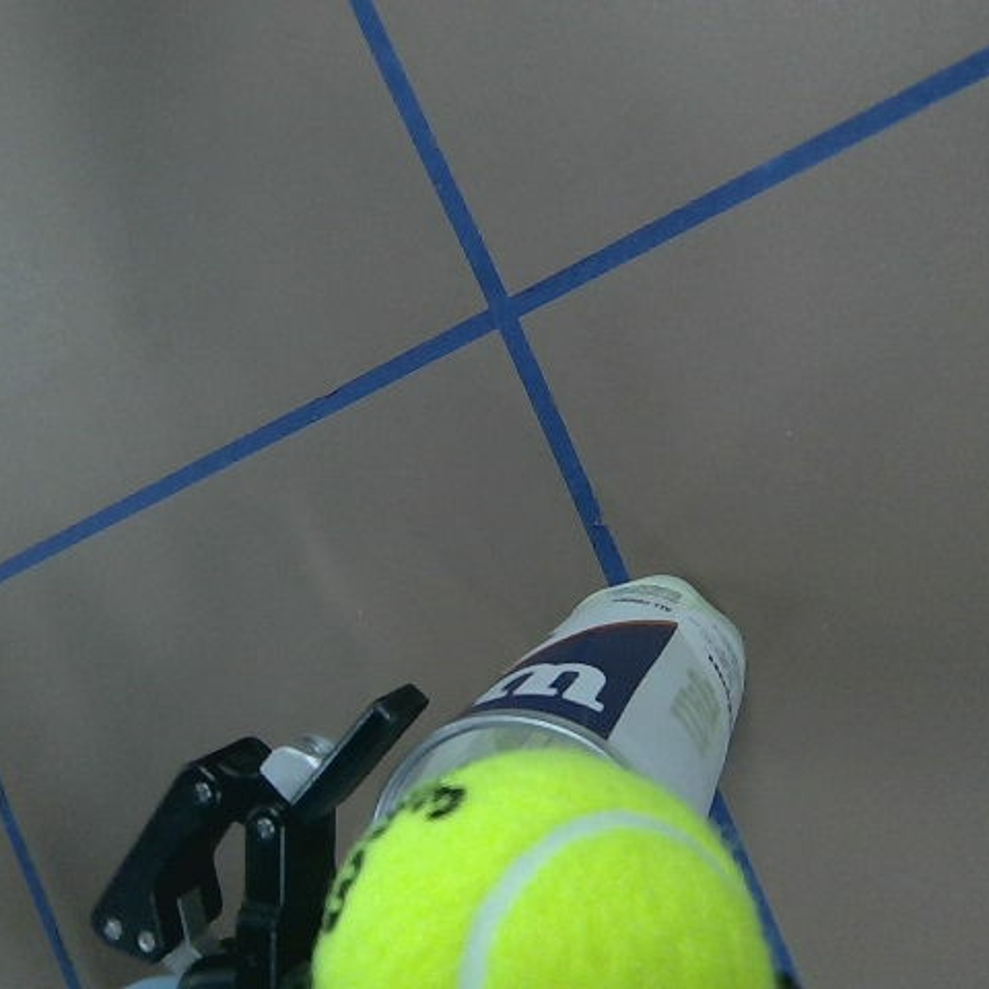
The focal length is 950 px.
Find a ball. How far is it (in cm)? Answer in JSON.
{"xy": [530, 870], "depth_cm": 11.3}
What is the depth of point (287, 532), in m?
0.47
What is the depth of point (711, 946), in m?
0.11
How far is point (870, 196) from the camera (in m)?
0.36
